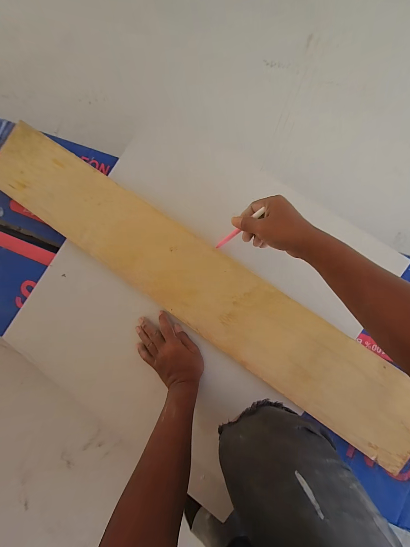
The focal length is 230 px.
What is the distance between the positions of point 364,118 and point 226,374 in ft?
2.353

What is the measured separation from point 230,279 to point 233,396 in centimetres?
25.0

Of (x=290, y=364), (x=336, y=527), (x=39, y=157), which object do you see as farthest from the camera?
(x=39, y=157)

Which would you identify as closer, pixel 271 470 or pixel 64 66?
pixel 271 470

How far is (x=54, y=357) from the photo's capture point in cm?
58.3

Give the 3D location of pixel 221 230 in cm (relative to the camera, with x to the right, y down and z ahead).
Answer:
(3.8, -8.5, 50.0)

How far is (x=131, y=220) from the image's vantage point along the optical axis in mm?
479

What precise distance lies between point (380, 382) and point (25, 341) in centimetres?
74.2

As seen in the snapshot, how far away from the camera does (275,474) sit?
23.7cm

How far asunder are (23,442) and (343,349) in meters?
0.884

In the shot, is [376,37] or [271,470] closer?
[271,470]

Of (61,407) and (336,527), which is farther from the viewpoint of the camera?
(61,407)

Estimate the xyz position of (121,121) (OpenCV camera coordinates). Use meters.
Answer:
(-0.233, -0.422, 0.725)

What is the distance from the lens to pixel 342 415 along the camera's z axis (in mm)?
369

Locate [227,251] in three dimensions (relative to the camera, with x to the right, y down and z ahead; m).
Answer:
(0.052, -0.042, 0.523)

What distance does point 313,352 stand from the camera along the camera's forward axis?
1.277 feet

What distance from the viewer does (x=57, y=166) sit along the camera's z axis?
525mm

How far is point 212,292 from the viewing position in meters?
0.441

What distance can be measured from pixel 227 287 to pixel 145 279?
16.1cm

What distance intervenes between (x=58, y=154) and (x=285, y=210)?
483mm

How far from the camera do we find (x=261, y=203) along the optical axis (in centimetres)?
37.0

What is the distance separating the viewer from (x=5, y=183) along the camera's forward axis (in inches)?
21.18

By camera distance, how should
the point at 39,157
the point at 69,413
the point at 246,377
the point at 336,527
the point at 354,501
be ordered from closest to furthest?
the point at 336,527
the point at 354,501
the point at 246,377
the point at 39,157
the point at 69,413
